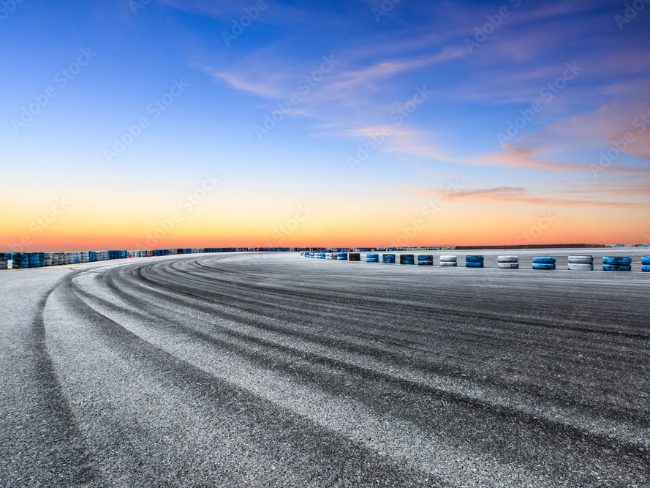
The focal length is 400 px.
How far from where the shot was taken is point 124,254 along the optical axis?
2024 inches

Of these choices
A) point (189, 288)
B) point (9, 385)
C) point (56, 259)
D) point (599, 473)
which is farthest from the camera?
point (56, 259)

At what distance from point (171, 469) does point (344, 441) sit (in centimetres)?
117

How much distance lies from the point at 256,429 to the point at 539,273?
674 inches

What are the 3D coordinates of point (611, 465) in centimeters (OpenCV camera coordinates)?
(184, 143, 248)

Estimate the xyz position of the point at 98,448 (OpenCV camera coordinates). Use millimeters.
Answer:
(-1630, 1478, 2913)

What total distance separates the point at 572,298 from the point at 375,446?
8.78 metres

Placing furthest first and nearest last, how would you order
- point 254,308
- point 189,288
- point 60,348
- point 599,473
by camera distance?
point 189,288, point 254,308, point 60,348, point 599,473

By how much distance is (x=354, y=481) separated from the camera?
240 centimetres

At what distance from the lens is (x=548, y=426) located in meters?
3.03

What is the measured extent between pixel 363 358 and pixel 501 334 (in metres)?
2.47

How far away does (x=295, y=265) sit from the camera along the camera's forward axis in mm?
27570

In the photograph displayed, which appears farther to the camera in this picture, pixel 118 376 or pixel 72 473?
pixel 118 376

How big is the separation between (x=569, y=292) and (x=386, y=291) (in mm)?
4957

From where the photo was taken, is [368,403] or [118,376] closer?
[368,403]

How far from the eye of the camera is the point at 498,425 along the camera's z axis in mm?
3062

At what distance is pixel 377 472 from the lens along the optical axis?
2479mm

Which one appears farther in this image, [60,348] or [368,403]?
[60,348]

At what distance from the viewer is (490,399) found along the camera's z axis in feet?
11.7

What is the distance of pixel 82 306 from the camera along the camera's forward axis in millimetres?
9507

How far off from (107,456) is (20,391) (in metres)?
2.07

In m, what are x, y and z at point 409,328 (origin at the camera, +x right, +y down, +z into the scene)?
(1.40, 1.40, 6.54)

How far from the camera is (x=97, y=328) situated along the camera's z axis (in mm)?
7051
